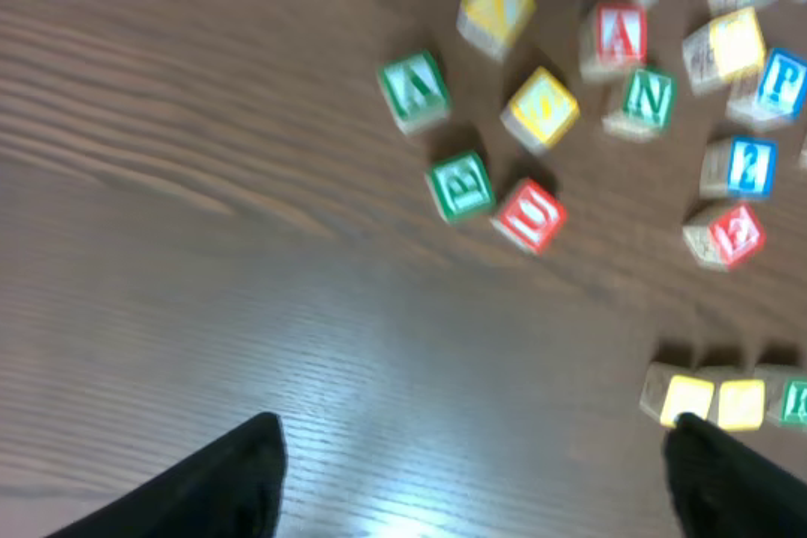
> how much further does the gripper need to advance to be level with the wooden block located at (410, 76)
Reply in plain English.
213 millimeters from the fingertips.
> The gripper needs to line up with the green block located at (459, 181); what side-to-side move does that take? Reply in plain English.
Just about 6 millimeters left.
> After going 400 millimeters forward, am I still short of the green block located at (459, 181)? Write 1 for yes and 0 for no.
0
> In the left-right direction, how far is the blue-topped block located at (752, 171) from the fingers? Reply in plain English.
171 millimeters right.
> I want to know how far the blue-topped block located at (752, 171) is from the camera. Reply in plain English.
I'd estimate 293 millimeters.
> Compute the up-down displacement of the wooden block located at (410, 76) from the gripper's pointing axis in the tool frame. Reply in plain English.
Roughly 50 millimeters up.
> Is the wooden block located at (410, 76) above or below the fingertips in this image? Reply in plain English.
In the image, the wooden block located at (410, 76) is above the fingertips.
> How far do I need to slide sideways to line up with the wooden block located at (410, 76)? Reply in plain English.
About 33 millimeters left, I think.
